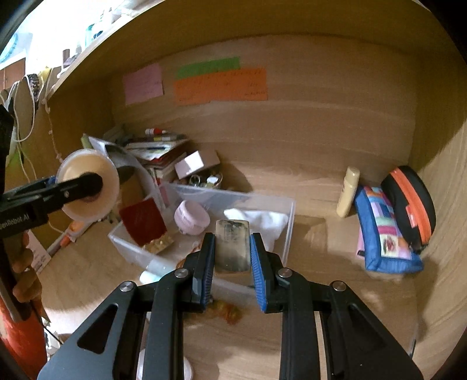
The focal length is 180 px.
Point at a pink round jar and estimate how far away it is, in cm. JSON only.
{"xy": [191, 218], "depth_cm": 28.7}
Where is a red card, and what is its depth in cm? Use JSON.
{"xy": [143, 222], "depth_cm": 28.1}
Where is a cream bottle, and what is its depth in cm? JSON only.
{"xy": [347, 191], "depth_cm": 28.2}
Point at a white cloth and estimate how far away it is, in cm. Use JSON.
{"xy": [259, 219], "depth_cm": 26.7}
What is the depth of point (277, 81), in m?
0.27
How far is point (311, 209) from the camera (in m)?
0.35
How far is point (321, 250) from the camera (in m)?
0.27
